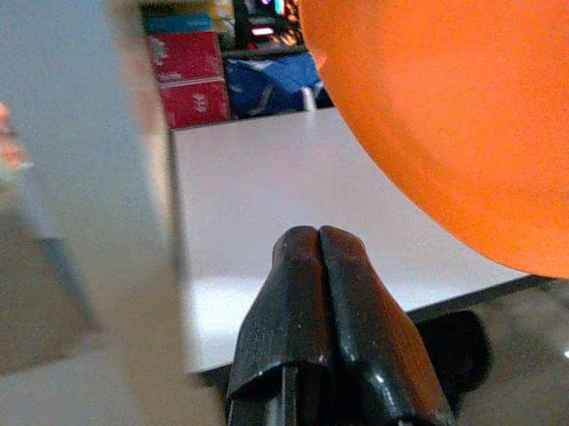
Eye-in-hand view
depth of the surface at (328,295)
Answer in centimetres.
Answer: 6.9 cm
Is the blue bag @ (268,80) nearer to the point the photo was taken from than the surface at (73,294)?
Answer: no
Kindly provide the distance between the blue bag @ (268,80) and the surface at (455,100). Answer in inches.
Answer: 29.1 in
